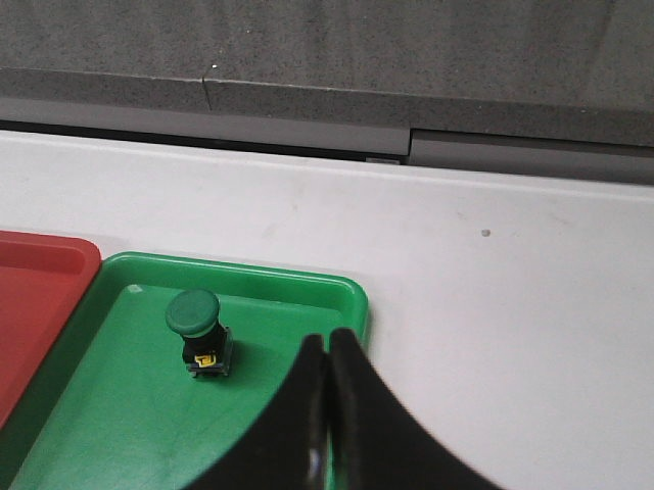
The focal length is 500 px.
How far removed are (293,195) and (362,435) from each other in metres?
0.489

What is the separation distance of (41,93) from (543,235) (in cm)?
57.6

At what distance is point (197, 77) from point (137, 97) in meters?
0.080

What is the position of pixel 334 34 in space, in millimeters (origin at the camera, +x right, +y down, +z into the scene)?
(13, -235, 596)

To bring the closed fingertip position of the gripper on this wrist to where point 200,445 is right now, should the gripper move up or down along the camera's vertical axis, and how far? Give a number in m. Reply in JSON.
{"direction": "down", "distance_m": 0.125}

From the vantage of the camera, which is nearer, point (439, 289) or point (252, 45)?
point (439, 289)

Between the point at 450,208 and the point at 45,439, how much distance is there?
41.4cm

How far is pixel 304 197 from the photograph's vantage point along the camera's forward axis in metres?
0.551

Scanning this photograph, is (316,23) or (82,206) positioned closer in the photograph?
(82,206)

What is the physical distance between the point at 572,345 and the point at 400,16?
1.398 ft

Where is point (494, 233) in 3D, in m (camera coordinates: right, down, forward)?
(0.171, 0.000, 0.506)

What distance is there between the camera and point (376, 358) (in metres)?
0.417

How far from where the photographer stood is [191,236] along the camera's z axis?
51.9cm

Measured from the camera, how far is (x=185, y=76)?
54.3 cm

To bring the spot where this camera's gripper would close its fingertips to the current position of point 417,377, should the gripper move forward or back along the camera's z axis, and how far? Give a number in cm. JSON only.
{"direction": "forward", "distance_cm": 28.8}

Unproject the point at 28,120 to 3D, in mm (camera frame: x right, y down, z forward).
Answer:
(-376, -143, 645)

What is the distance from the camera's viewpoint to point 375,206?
53.8 cm

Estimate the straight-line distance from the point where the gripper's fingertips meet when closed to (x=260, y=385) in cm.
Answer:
30.6

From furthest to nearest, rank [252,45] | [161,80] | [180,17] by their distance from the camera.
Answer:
[180,17] > [252,45] > [161,80]

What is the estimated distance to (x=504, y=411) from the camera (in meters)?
0.383

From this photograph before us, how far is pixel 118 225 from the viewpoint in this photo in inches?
20.98

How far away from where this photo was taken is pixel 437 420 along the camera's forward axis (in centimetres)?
38.1

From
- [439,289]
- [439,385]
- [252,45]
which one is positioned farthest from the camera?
[252,45]

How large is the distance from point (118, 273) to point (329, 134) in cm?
27.3

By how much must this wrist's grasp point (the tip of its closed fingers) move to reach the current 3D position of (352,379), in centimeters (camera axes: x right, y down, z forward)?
(0.2, -0.6, -2.7)

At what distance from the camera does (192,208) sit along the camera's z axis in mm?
546

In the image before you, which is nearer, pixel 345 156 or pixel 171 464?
pixel 171 464
